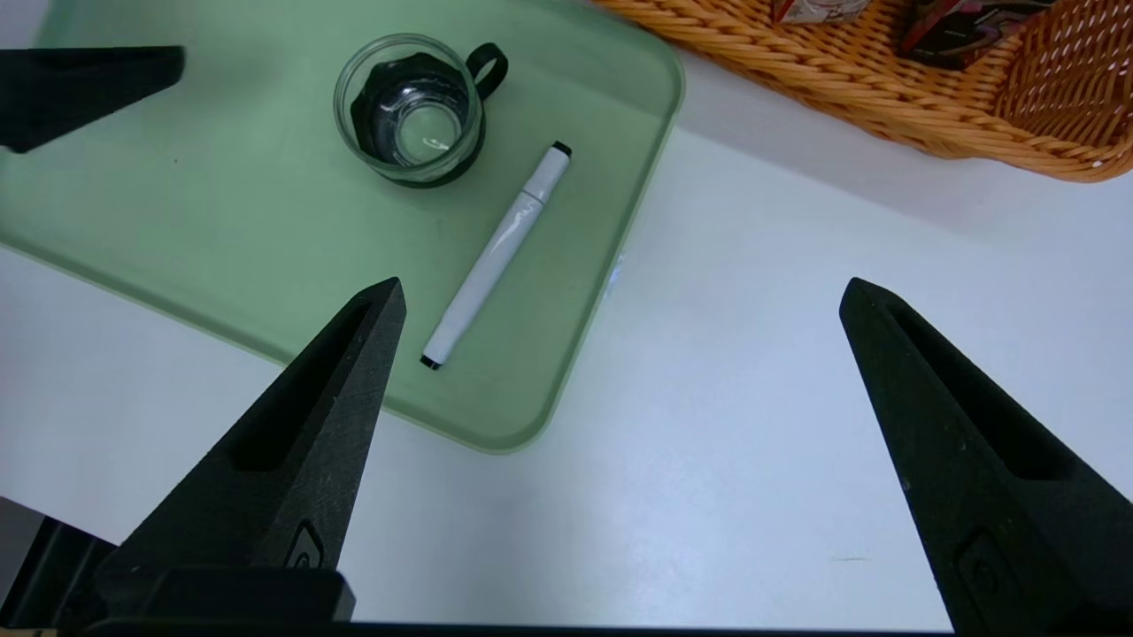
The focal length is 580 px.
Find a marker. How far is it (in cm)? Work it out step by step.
Position in the image: (533, 197)
Endpoints: (426, 364), (566, 146)
Size in the image = sqrt((566 - 426)^2 + (364 - 146)^2) = 259 px
True size ≈ 15.1 cm
Distance = focal length * true size / size in the image = 580 * 15.1 / 259 = 33.8 cm
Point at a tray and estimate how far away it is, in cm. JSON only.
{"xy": [202, 204], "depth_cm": 35.1}
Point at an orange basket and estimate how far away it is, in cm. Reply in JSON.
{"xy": [1032, 111], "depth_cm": 32.0}
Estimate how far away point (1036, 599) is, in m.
0.065
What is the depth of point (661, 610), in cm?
33.8
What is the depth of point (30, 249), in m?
0.351
